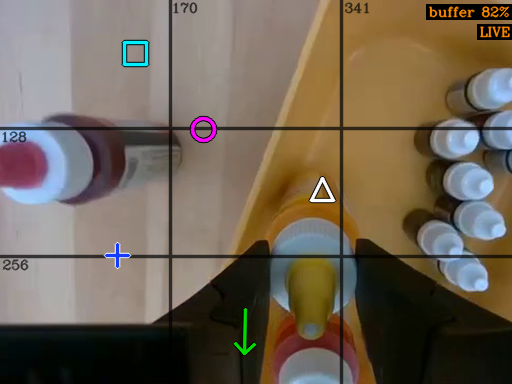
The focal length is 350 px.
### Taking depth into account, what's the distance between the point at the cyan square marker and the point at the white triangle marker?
approximately 140mm

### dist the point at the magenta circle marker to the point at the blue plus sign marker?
approximately 95mm

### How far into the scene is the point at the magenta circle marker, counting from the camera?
approximately 202mm

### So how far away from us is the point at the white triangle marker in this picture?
approximately 131mm

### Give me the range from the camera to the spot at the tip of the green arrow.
approximately 63mm

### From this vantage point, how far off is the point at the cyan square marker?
approximately 201mm

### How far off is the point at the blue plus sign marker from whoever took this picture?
approximately 221mm

